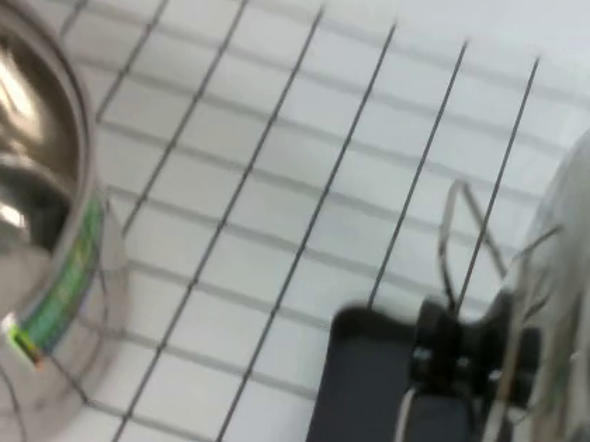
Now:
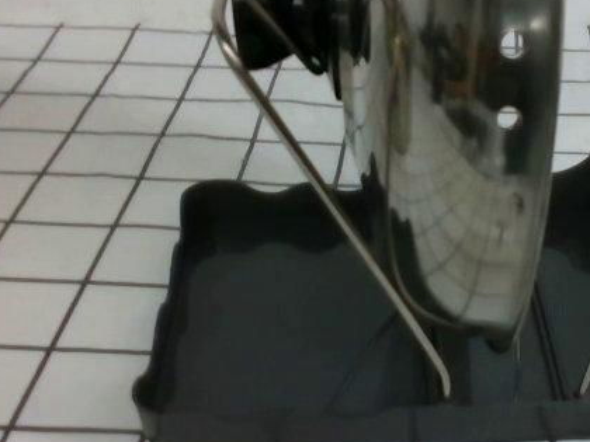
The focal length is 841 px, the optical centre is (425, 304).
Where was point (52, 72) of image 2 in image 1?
[237, 72]
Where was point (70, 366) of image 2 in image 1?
out of view
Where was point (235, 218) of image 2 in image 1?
[373, 332]
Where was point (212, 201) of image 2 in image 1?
[358, 319]
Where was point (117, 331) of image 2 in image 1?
[266, 437]
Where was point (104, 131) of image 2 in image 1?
[276, 174]
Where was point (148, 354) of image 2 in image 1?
out of view
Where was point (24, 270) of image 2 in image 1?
[200, 347]
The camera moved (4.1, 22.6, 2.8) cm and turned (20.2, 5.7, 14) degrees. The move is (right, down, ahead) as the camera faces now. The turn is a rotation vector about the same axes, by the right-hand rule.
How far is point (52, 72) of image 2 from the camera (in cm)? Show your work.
Match in image 1: (237, 72)
Lens distortion: small
With the camera's turn undone = (237, 72) rotated by (-20.2, -5.7, -14) degrees = (137, 432)
Shift in y = 432 - 72 = 360 px
Pixels from centre = 432 - 304 = 128 px
Depth = (focal length * move down - pixels from centre * move ahead) / shift = (841 * 22.6 - 128 * 2.8) / 360 = (19006.6 - 358.4) / 360 = 18648.2 / 360 = 51.8 cm
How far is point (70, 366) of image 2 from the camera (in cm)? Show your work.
Match in image 1: out of view, so can't triangulate
Depth: about 33.4 cm
